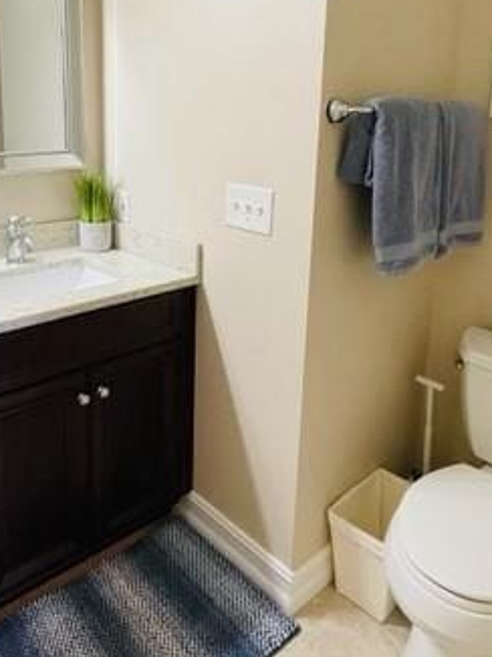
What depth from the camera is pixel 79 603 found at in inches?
66.2

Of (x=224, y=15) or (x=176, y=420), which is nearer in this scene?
(x=224, y=15)

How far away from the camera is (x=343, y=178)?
1.39 meters

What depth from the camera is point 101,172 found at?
1958 mm

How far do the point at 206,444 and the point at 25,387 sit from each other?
68 cm

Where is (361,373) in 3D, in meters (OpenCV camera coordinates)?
(0.32, 0.11, 1.73)

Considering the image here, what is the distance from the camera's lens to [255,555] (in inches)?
71.2

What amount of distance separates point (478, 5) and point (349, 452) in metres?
1.37

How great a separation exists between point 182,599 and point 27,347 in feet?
2.85

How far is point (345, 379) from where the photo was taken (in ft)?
5.48

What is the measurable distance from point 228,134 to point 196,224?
305mm

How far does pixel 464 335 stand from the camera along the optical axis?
1.79m

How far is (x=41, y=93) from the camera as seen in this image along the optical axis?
67.6 inches

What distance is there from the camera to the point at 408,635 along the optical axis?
1.74 m

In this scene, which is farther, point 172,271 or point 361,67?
point 172,271

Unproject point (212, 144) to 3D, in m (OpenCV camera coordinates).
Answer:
(-0.10, -0.54, 1.53)

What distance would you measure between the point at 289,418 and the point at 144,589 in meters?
0.68

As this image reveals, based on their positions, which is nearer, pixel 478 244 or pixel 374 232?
pixel 374 232

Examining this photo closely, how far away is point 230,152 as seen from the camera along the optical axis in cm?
150

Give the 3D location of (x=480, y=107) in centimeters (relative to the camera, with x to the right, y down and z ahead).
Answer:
(68, -66, 165)

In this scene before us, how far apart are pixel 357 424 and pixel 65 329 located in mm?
905
